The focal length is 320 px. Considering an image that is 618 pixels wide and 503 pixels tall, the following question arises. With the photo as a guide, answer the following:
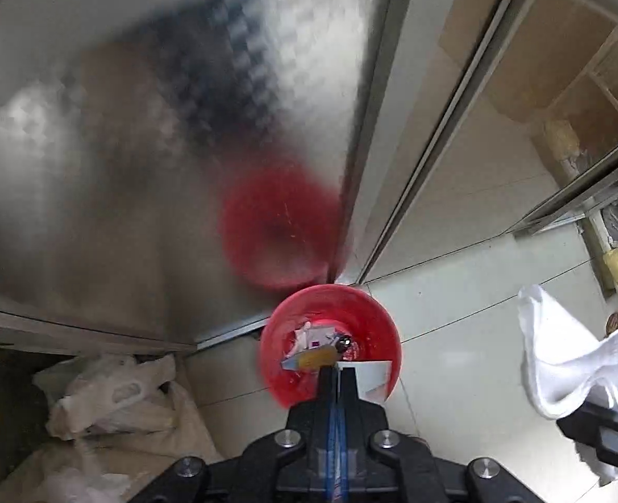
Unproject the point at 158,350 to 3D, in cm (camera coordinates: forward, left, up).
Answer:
(50.1, 27.1, -16.6)

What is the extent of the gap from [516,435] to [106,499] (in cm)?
90.3

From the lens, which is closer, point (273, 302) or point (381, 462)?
point (381, 462)

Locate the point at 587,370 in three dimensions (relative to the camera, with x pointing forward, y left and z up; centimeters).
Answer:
(6.5, -8.6, -3.4)

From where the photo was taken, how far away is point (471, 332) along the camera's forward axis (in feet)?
2.275

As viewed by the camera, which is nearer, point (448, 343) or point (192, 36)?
point (192, 36)

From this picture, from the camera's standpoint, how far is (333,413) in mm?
86

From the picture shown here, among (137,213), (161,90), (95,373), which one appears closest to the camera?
(161,90)

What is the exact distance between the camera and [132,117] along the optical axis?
10.7 centimetres

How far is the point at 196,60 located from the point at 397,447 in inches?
5.38

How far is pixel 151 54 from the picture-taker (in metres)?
0.084

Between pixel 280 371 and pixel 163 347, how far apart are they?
220 millimetres

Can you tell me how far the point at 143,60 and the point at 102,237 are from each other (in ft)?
0.423

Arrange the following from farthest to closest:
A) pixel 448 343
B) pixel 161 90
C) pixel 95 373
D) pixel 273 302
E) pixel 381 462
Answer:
pixel 448 343
pixel 273 302
pixel 95 373
pixel 161 90
pixel 381 462

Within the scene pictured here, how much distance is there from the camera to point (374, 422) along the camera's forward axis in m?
0.081

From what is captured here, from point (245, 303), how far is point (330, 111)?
0.380 meters

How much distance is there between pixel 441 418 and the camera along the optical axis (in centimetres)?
62.9

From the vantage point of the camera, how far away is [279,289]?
0.484 metres

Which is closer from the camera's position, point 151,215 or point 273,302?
point 151,215

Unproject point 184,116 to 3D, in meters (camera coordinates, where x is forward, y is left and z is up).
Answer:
(0.120, 0.053, 0.058)

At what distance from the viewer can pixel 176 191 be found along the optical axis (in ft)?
0.553

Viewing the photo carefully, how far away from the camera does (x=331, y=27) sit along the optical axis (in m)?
0.099

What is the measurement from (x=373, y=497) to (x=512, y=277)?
867 millimetres
